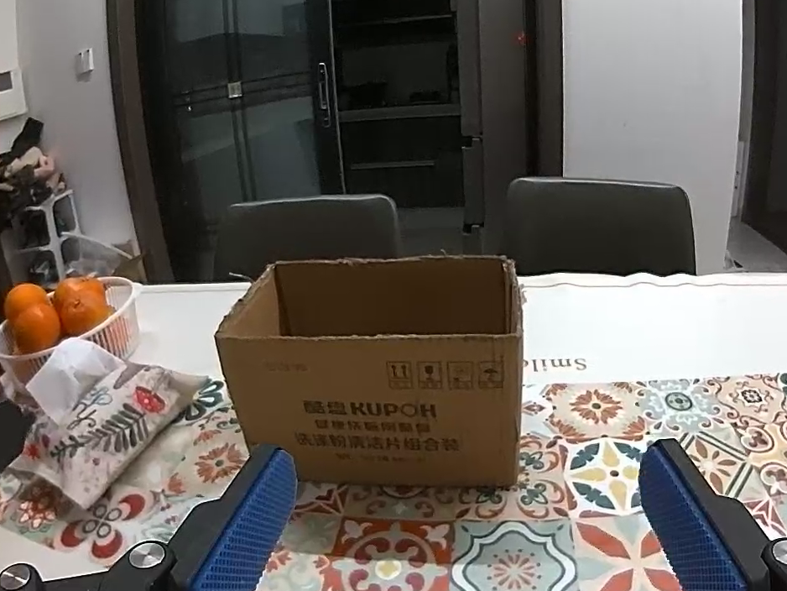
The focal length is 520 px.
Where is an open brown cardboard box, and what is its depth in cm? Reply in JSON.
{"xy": [378, 382], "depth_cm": 36.2}
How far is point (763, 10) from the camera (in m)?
2.74
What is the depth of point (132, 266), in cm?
166.7
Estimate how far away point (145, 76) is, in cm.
149.9
